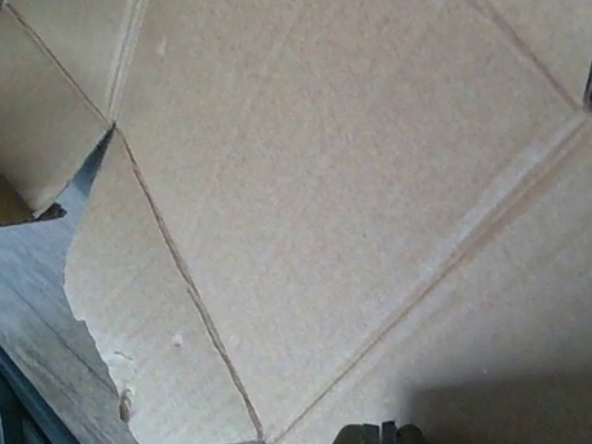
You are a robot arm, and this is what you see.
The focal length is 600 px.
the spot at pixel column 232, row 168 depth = 127 mm
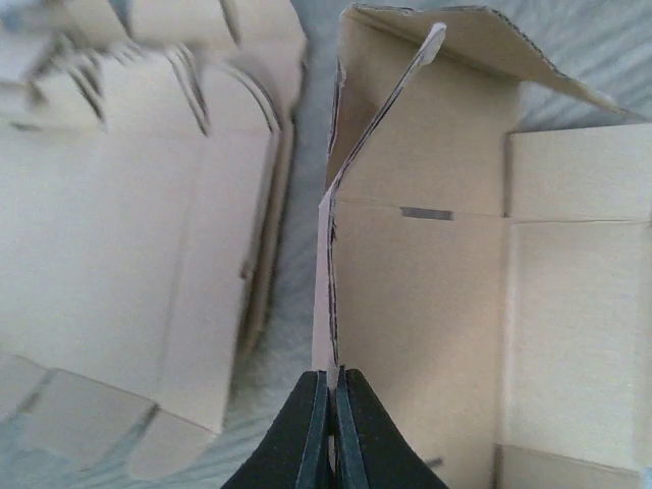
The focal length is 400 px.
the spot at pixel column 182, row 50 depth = 243 mm
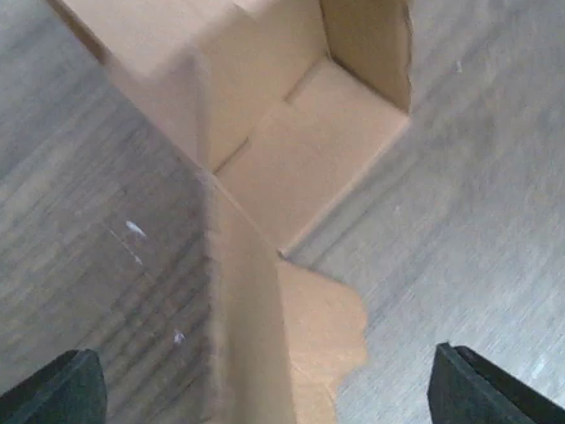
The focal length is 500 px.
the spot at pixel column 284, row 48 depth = 247 mm
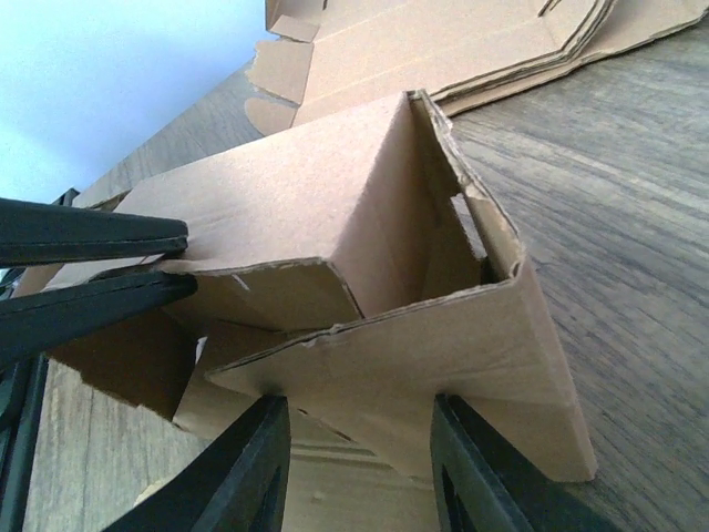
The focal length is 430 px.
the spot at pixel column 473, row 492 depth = 62 mm
